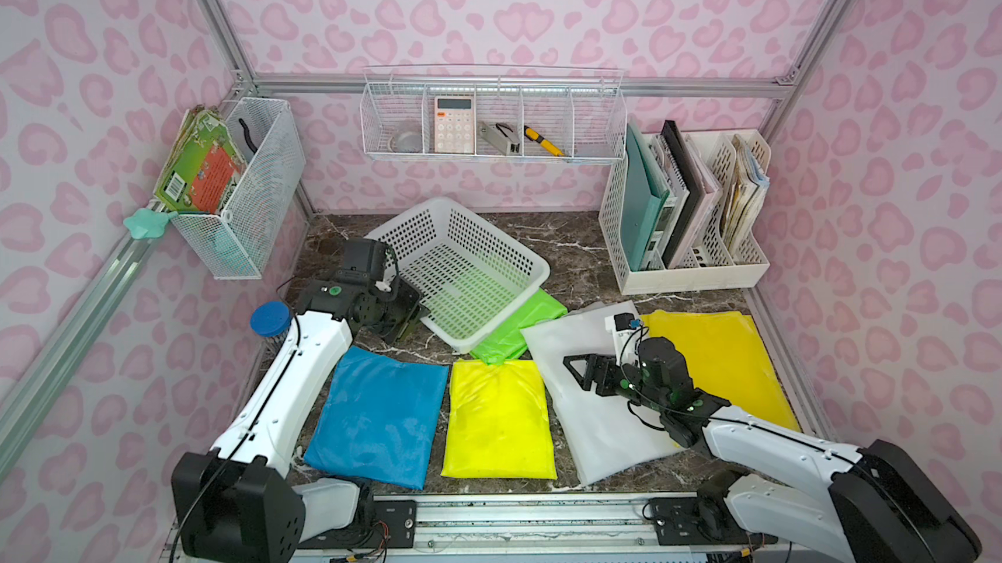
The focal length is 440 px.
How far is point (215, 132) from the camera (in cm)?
75.4
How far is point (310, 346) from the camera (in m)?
0.498
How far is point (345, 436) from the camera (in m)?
0.826
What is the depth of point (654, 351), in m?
0.680
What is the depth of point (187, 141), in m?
0.690
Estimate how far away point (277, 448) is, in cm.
42.0
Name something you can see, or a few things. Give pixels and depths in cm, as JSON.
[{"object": "green red booklet", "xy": [205, 160], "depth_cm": 74.4}, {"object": "white pink calculator", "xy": [454, 120], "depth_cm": 96.6}, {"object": "yellow utility knife", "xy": [529, 132], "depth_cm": 100.6}, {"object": "teal folder", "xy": [644, 197], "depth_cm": 83.4}, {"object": "round metal tin", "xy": [402, 140], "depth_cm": 95.4}]
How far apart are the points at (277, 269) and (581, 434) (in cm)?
84.1
